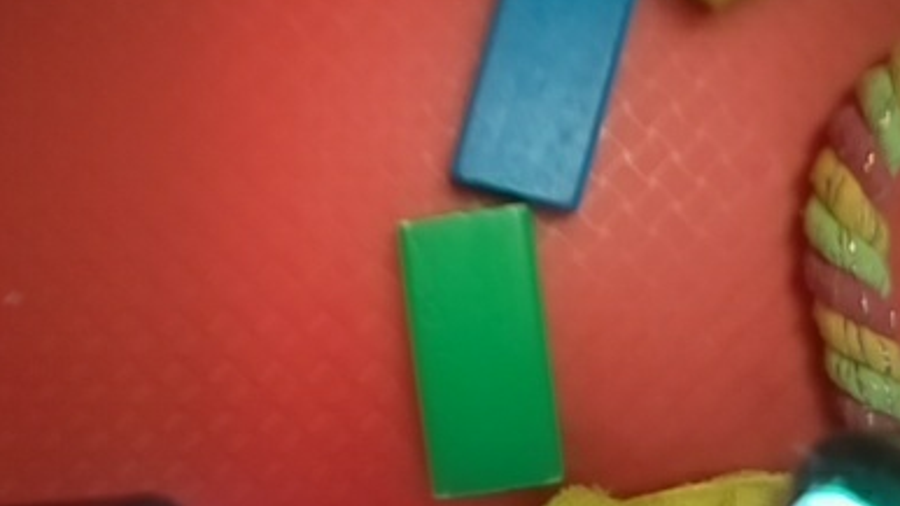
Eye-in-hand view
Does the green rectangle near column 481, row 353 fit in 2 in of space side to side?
Yes
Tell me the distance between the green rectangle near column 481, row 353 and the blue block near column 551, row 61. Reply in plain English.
Just about 2.5 in.
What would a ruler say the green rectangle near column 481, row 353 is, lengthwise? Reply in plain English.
My estimate is 2.3 in.
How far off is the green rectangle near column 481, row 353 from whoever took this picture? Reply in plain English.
That's 6.3 in.
